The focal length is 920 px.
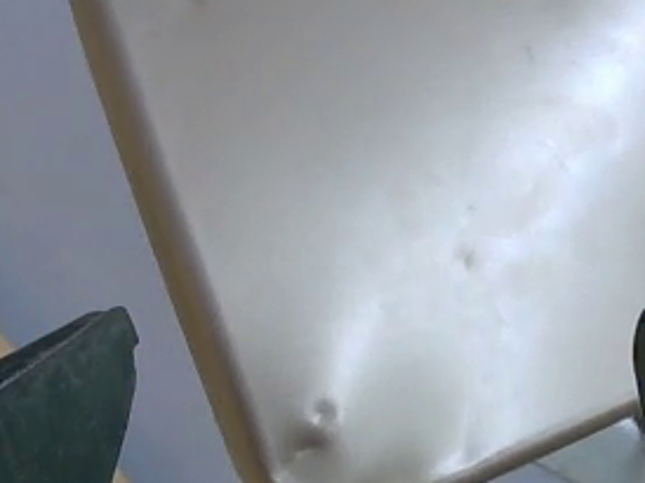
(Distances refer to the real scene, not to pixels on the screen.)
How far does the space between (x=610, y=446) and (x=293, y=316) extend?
0.371 metres

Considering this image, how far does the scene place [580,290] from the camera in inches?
8.12

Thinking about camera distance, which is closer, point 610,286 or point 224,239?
point 224,239

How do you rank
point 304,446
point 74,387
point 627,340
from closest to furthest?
point 74,387, point 304,446, point 627,340

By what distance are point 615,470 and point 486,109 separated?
353 millimetres

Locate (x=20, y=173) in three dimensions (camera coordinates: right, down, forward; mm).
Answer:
(-275, -63, 875)

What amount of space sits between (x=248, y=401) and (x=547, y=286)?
0.237ft

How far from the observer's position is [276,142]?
0.198 meters

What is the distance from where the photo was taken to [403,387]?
187 mm

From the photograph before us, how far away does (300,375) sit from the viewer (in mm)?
182

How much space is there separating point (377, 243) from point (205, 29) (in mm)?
60

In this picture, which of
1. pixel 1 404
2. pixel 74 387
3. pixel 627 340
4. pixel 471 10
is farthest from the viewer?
pixel 471 10

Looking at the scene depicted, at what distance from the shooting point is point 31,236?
885 mm

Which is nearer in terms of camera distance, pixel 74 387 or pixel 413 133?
pixel 74 387

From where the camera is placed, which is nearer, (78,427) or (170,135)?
(78,427)

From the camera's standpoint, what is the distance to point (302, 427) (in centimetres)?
17.9

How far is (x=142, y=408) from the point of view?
0.908 meters

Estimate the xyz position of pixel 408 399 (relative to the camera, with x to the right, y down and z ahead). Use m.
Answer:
(0.018, 0.032, 0.187)

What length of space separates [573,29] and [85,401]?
0.161m

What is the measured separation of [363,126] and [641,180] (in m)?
0.074

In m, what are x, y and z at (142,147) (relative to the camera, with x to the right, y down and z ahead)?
(-0.036, -0.019, 0.191)

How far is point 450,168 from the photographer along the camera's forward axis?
207 millimetres

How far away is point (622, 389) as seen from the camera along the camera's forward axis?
0.652 feet
